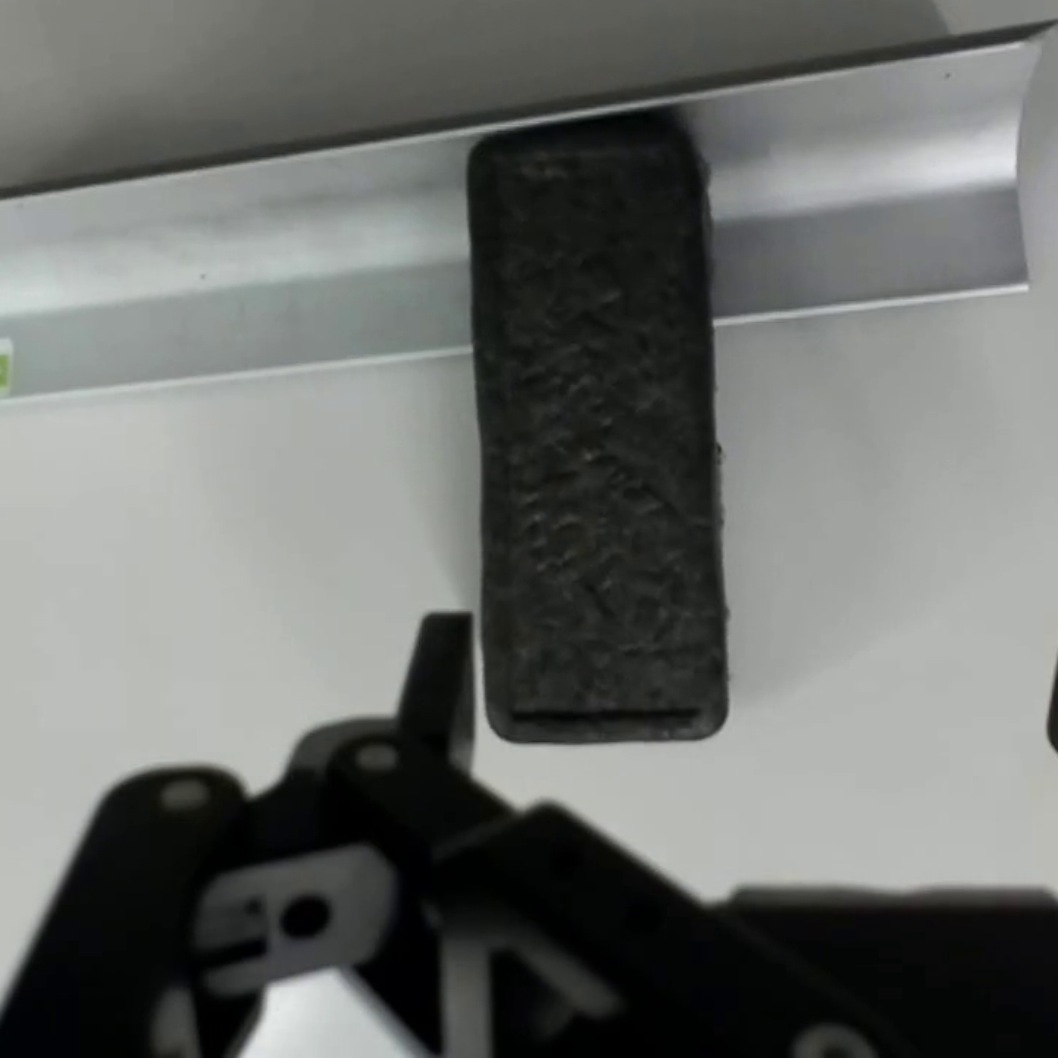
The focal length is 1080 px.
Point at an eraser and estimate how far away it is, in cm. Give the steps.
Location: (601, 443)
Opposite edges: (585, 121), (609, 742)
Apparent size = √((609 − 585)² + (742 − 121)²) = 621 px
Real size ≈ 12.7 cm
Depth = focal length × real size ÷ apparent size = 1080 × 12.7 ÷ 621 = 22.1 cm
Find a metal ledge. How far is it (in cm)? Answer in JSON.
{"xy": [196, 296], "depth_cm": 28.5}
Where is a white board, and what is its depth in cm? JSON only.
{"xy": [196, 587], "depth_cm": 28.3}
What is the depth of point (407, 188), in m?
0.245
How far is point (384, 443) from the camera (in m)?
0.274
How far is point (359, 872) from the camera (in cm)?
11.4
